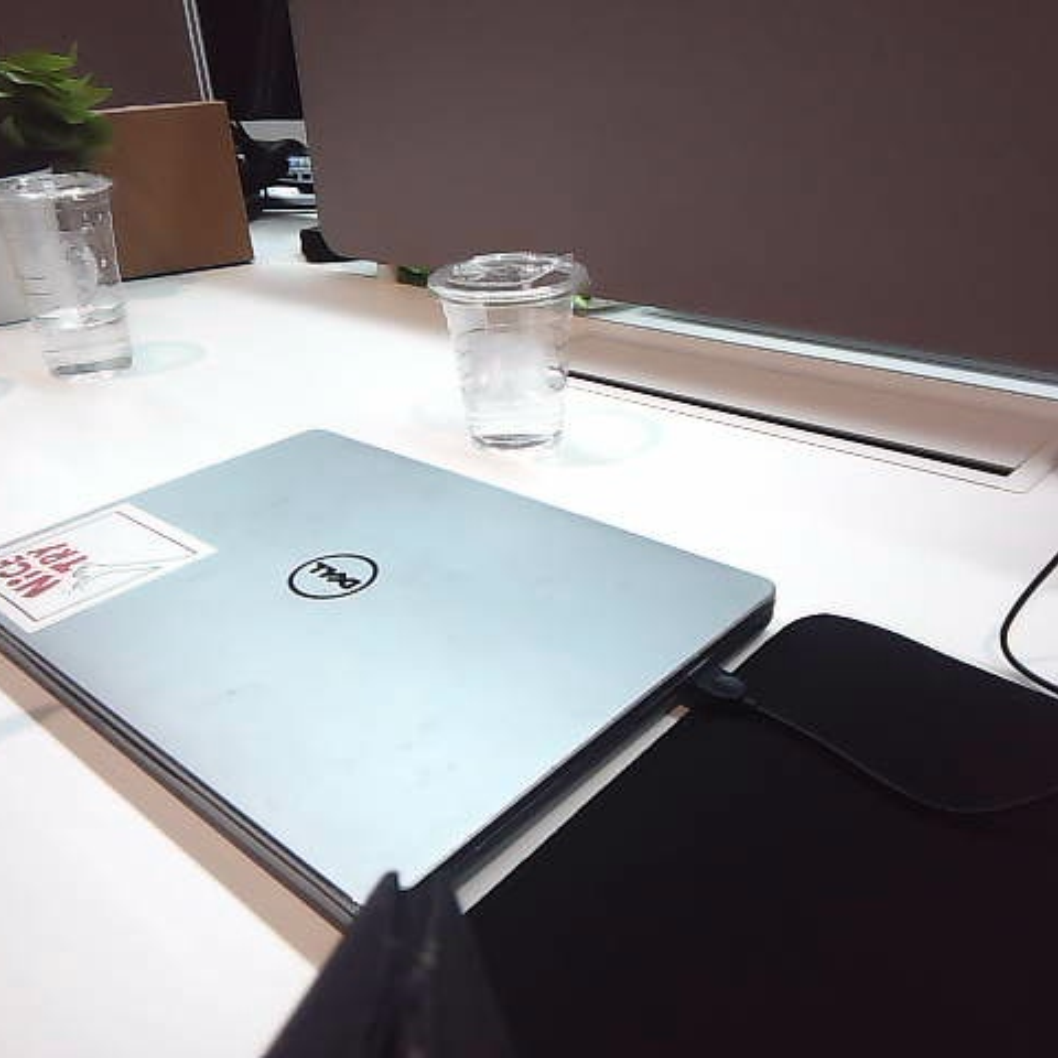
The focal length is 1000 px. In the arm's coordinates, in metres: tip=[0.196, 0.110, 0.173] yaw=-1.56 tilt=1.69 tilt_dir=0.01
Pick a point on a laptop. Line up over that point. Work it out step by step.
Laptop: at (347, 640)
Spot straight below the gripper: below the image
Error right in the image ≈ -0.067 m
Error up in the image ≈ 0.277 m
Image right, in the arm's axes = (cos(yaw), sin(yaw)) = (cos(-1.56), sin(-1.56)) = (0.011, -1.000)
Image up, in the arm's axes = (-sin(yaw), cos(yaw)) = (1.000, 0.011)
Move = error right × image right + error up × image up = -0.067 × (0.011, -1.000) + 0.277 × (1.000, 0.011) = (0.276, 0.070) m
Goal = tip + move = (0.196, 0.110) + (0.276, 0.070) = (0.472, 0.180) m
Length of the move = √(0.276² + 0.070²) = 0.285 m
Already lined up (within 0.02 m)? 0.285 ≥ 0.02, so no
